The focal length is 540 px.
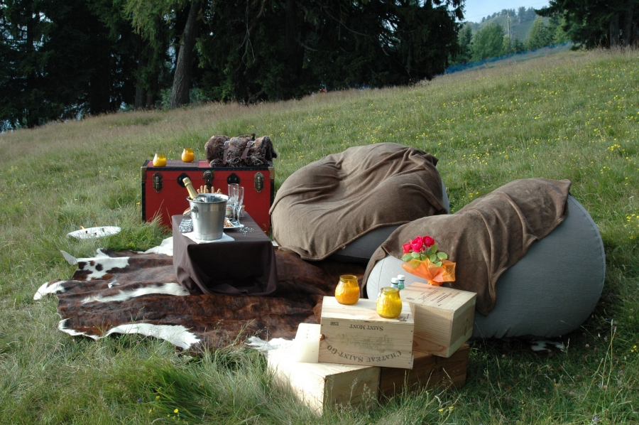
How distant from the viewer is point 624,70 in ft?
33.1

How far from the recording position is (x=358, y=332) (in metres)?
2.56

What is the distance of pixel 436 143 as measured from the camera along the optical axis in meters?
8.11

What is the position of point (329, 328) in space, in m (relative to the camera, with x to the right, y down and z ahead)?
(0.05, 0.55, 2.56)

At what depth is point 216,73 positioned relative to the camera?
19.8 metres

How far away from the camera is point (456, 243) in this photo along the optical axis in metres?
3.29

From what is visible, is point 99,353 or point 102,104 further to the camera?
point 102,104

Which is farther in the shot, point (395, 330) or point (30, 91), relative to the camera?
point (30, 91)

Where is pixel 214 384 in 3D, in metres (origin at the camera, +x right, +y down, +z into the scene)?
(-0.50, 0.81, 2.55)

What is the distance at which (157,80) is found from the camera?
2144cm

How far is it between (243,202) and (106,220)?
5.03 feet

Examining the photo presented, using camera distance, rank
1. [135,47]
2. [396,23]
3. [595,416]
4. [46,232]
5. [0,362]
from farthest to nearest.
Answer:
[135,47]
[396,23]
[46,232]
[0,362]
[595,416]

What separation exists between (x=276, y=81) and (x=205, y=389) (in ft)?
54.4

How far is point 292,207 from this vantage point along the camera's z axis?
4.99m

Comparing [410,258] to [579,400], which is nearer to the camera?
[579,400]

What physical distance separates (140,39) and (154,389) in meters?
22.3

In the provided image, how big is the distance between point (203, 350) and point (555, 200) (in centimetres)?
236

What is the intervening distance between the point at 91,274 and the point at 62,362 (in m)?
1.55

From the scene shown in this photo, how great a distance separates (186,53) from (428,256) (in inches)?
640

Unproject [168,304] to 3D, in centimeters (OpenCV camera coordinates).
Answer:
(-103, 62, 366)

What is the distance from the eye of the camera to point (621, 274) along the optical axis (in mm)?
3598

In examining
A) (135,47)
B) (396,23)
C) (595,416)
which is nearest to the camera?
(595,416)

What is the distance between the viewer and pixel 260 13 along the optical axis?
679 inches
